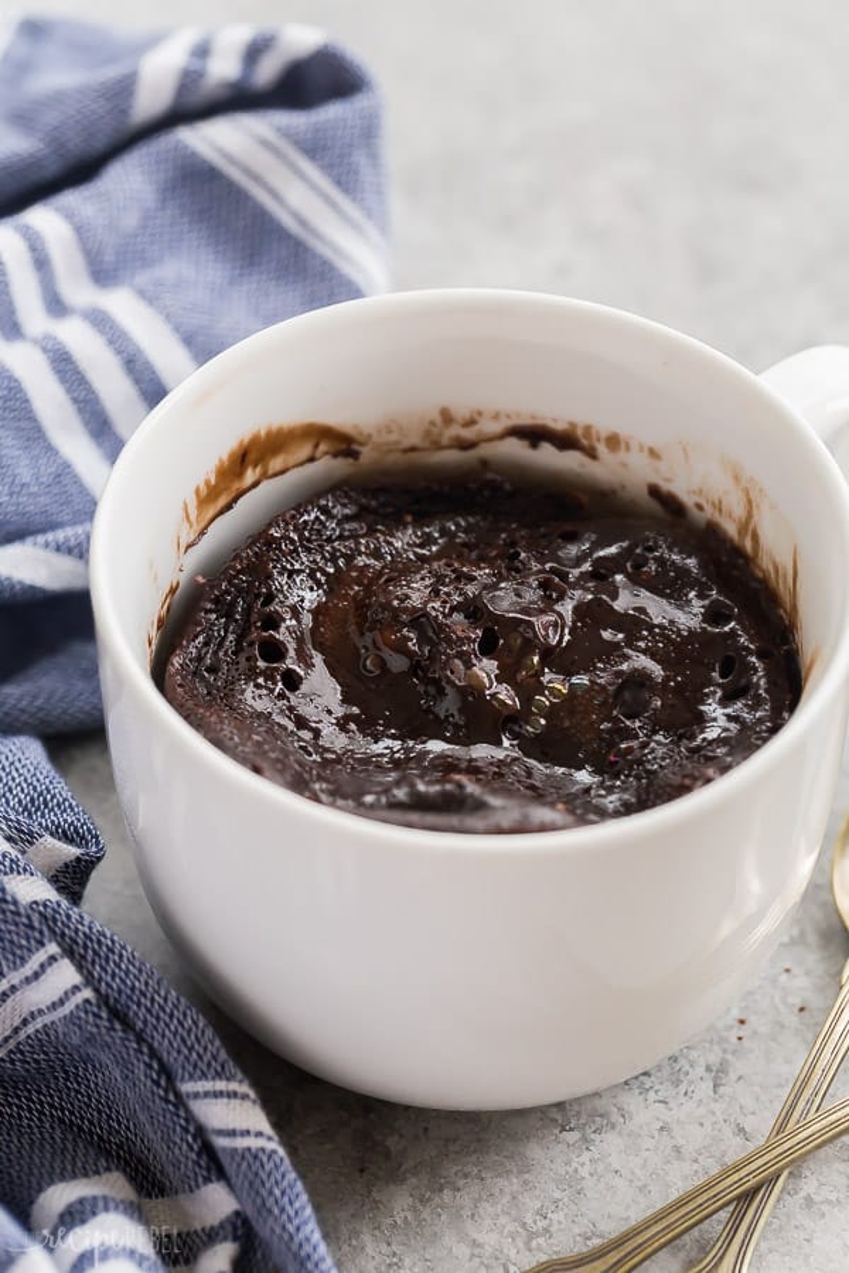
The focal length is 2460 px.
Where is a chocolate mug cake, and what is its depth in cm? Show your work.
Position in the image: (486, 657)
Opposite edges: (174, 651), (797, 662)
Span in the image = √((797 − 174)² + (662 − 651)²) = 623 px
True span ≈ 8.2 cm
Distance from the camera = focal length × true span / span in the image = 2460 × 8.2 / 623 = 32.4 cm
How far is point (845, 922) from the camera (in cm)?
34.6
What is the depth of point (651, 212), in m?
0.46
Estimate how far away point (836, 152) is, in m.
0.48
